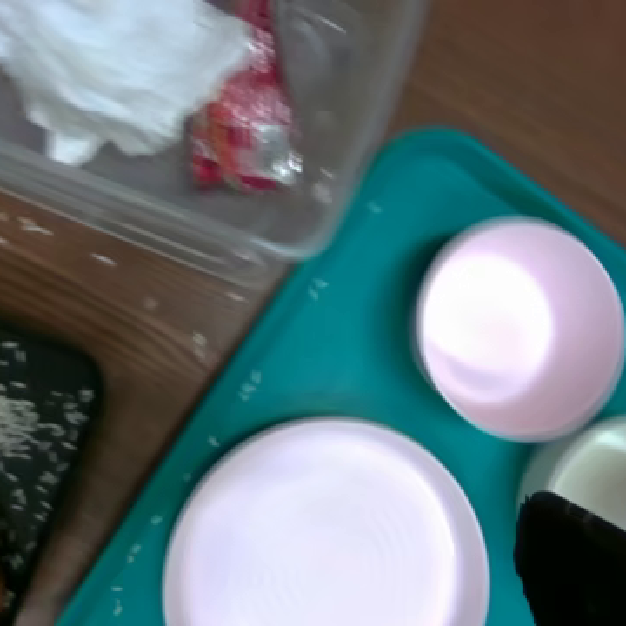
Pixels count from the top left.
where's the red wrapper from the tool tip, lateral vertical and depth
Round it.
I'd say 0 centimetres left, 3 centimetres up and 27 centimetres forward.
